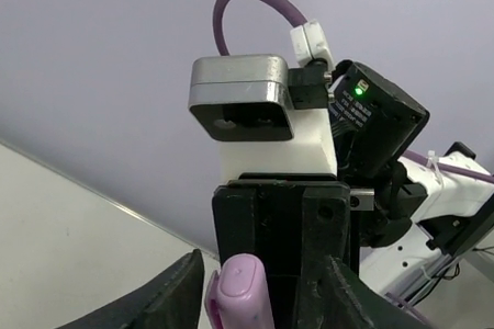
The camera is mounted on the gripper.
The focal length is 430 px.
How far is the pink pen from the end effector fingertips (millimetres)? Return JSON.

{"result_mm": 23}

